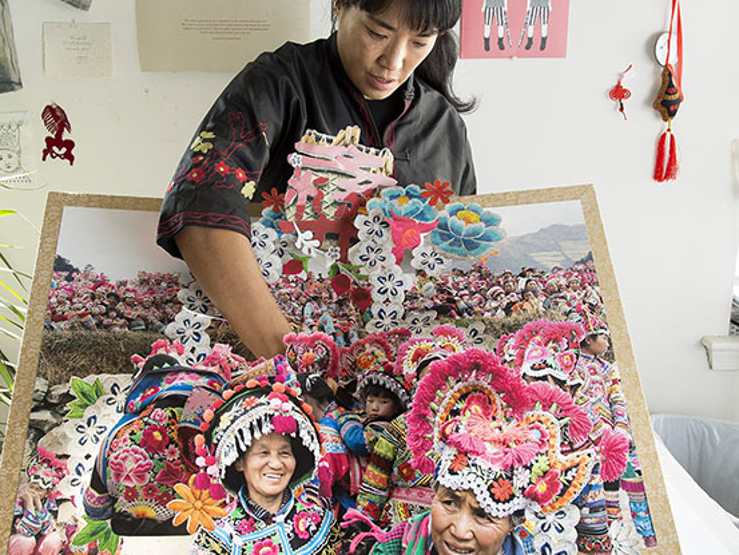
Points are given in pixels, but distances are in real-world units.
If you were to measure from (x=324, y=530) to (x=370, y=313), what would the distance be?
324 millimetres

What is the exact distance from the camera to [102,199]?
1.07 m

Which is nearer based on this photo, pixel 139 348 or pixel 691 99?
pixel 139 348

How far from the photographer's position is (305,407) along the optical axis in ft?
2.78

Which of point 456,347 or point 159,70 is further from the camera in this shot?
point 159,70

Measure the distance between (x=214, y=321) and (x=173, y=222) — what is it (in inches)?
6.1

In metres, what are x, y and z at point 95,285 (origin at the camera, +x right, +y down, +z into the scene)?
(-0.40, 0.01, 1.02)

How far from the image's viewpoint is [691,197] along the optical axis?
1702mm

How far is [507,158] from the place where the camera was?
166cm

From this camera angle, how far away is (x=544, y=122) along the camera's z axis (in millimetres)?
1635

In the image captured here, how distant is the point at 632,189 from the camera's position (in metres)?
1.69

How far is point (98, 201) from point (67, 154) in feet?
1.90

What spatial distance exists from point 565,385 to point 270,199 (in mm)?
507

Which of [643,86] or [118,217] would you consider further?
[643,86]

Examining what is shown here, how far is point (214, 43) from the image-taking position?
4.96ft

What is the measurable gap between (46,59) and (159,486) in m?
1.04

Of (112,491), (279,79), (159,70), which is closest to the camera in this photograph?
(112,491)

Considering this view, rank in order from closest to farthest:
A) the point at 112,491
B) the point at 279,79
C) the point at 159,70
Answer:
the point at 112,491, the point at 279,79, the point at 159,70

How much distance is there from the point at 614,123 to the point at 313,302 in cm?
98

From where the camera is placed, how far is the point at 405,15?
1.02 m

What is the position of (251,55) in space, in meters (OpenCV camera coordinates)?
(-0.26, -0.49, 1.53)

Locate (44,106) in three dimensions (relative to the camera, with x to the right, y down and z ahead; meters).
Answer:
(-0.72, -0.38, 1.53)

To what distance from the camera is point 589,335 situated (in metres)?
1.01
